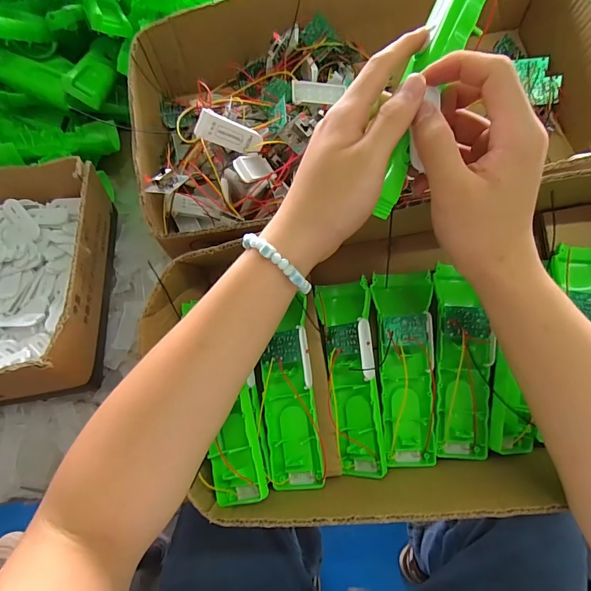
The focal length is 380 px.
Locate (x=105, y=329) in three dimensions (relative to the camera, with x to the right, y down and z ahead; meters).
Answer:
(-0.179, 0.032, 0.358)

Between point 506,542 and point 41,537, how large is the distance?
497 mm

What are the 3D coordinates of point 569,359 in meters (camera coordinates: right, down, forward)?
(0.155, 0.037, 0.215)

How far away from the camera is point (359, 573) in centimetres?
89.0

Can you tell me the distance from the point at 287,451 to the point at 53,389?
19.2 centimetres

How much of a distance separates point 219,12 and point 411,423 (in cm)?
43.4

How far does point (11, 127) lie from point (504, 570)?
783 millimetres

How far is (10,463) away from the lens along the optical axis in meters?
0.335

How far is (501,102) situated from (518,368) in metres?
0.157

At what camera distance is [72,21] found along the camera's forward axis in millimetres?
480

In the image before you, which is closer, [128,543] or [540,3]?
[128,543]

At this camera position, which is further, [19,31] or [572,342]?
[19,31]

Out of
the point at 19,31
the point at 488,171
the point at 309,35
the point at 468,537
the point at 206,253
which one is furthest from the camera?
the point at 468,537

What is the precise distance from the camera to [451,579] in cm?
44.7

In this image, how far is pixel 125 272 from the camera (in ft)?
1.291

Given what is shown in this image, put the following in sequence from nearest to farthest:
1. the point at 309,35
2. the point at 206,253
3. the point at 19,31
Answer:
the point at 206,253, the point at 309,35, the point at 19,31

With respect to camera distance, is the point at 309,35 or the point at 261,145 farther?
the point at 309,35

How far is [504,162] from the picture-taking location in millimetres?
207

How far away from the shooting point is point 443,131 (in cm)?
21.8

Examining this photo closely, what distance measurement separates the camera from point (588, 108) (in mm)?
363

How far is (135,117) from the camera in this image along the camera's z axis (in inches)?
13.72

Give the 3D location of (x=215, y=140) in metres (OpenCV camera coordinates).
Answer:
(-0.063, -0.122, 0.306)

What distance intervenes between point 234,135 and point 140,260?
0.172 meters
